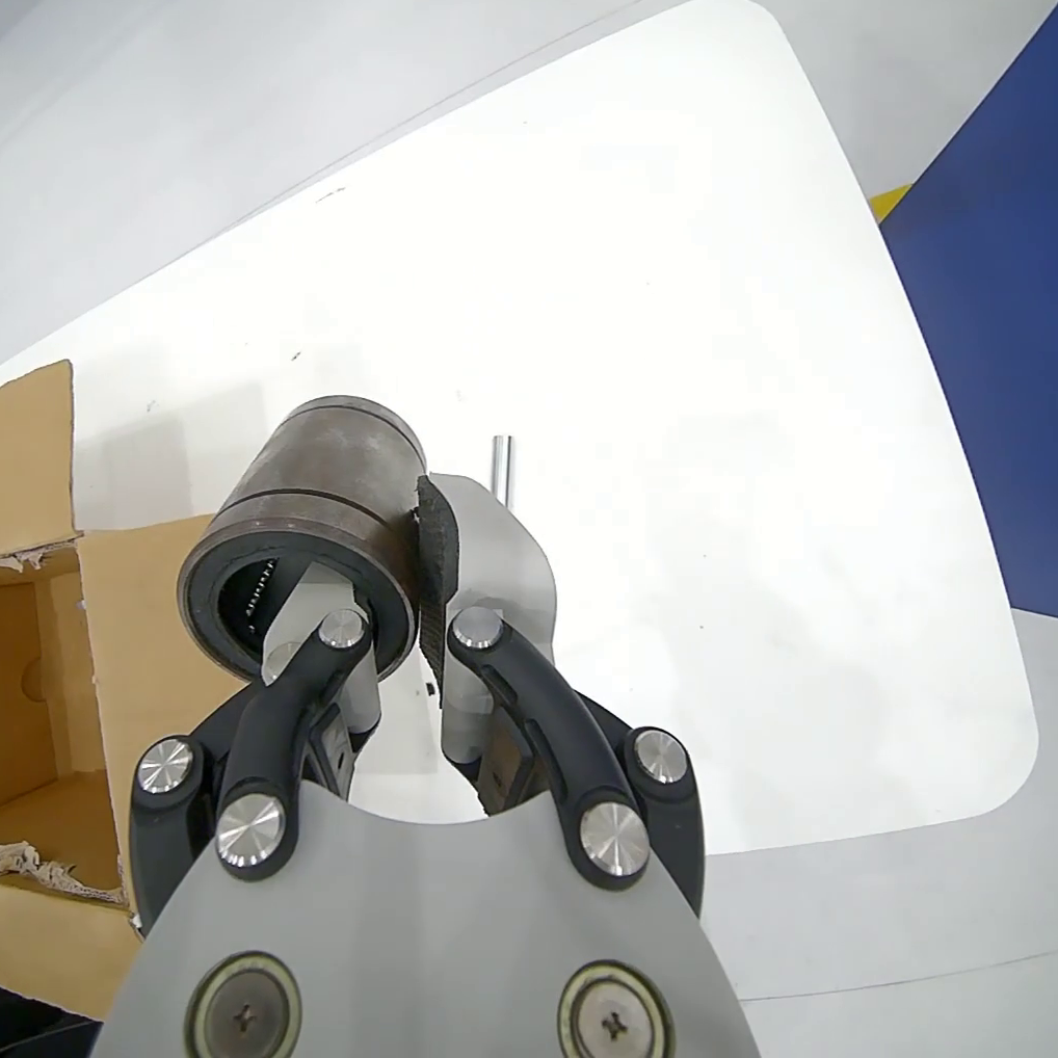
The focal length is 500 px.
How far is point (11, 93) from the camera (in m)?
1.639
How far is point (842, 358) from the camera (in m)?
0.318
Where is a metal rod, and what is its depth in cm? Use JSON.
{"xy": [504, 461], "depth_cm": 38.7}
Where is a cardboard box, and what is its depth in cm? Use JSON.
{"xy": [28, 652], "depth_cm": 50.5}
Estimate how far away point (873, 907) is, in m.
0.758
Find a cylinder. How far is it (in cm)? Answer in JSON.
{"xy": [328, 492], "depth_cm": 11.3}
